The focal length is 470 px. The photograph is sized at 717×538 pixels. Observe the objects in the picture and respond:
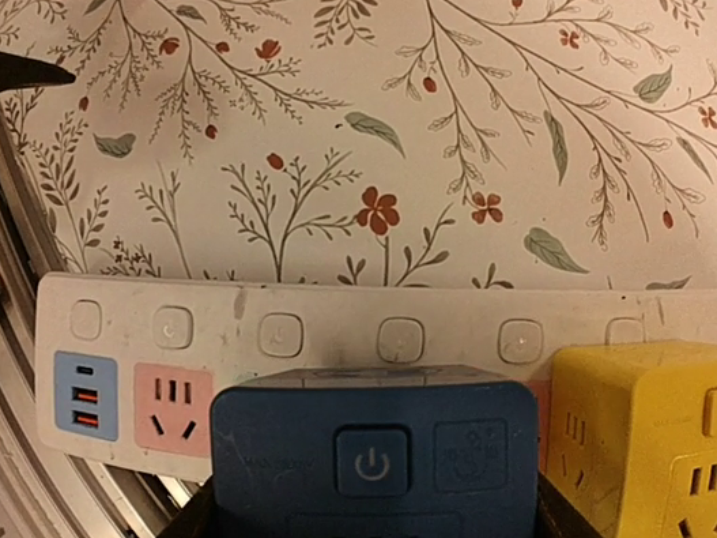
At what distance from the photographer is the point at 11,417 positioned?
0.195 meters

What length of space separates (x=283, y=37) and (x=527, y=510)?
0.713ft

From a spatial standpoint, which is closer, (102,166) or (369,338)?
(369,338)

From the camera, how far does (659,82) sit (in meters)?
0.191

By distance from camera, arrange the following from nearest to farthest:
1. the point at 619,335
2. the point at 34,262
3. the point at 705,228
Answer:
the point at 619,335
the point at 705,228
the point at 34,262

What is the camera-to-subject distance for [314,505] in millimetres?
73

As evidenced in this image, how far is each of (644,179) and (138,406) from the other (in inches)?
9.42

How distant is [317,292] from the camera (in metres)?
0.161

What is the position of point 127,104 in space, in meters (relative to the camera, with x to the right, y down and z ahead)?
(-0.120, -0.084, 0.209)

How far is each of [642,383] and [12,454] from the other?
28.4cm

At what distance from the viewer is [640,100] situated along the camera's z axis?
0.190 m

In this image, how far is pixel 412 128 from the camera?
0.644 ft

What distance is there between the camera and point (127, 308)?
165 millimetres

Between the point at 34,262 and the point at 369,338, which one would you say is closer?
the point at 369,338

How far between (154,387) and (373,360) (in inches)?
3.28

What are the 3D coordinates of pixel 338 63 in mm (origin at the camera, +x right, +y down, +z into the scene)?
(-10, -96, 203)

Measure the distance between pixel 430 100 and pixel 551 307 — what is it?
0.346 ft

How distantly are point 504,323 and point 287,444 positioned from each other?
102 mm

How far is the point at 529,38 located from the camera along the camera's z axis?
0.198 metres

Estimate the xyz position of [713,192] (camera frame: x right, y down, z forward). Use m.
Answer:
(0.177, -0.037, 0.182)

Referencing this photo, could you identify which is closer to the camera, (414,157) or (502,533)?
(502,533)

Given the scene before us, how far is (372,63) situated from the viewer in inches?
7.93

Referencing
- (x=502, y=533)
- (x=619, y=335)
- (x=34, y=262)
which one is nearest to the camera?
(x=502, y=533)
